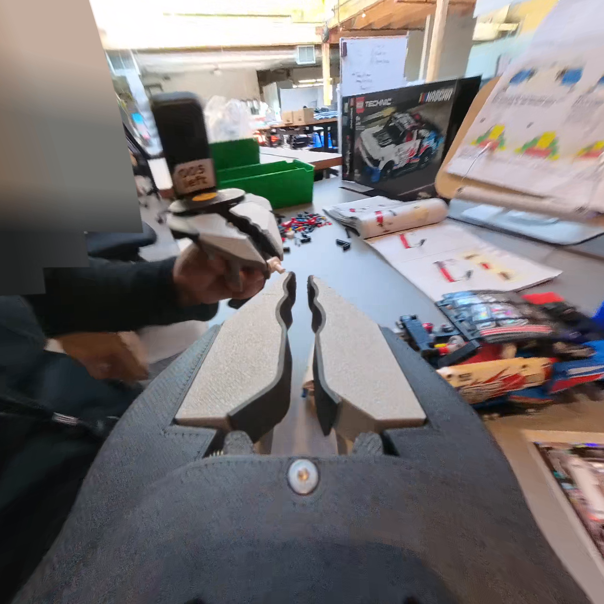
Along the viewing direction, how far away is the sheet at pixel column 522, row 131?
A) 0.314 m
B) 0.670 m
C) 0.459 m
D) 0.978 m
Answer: C
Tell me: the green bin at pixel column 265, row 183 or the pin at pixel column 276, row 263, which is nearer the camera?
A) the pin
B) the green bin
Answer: A
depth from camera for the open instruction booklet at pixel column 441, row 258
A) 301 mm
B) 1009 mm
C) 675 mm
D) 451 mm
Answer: D
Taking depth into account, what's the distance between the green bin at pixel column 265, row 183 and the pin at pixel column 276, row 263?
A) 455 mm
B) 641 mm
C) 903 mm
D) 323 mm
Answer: B
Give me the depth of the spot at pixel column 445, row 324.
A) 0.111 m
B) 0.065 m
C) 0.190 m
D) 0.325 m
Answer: D
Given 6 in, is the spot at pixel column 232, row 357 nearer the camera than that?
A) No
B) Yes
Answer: B
